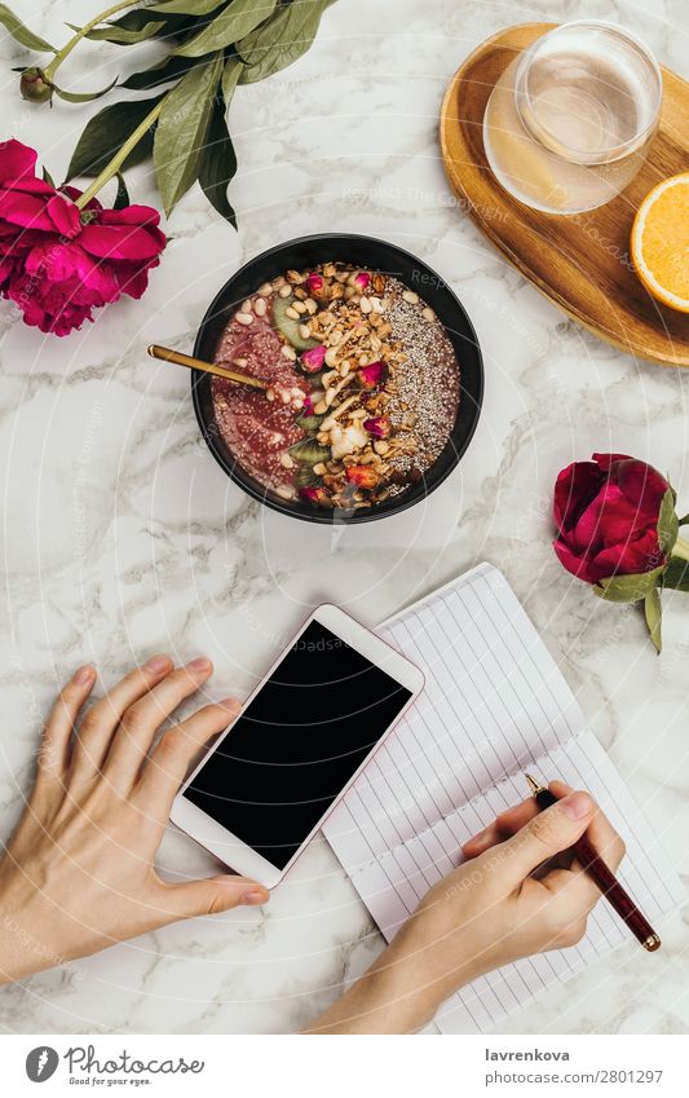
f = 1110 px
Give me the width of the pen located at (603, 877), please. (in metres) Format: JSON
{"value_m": 0.010}
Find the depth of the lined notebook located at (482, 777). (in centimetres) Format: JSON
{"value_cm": 61.6}
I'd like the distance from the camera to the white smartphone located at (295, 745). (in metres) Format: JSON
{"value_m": 0.610}
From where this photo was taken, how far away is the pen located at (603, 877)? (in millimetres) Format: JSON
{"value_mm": 587}
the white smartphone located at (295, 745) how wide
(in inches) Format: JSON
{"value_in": 2.8}
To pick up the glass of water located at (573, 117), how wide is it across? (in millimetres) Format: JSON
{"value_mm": 86}
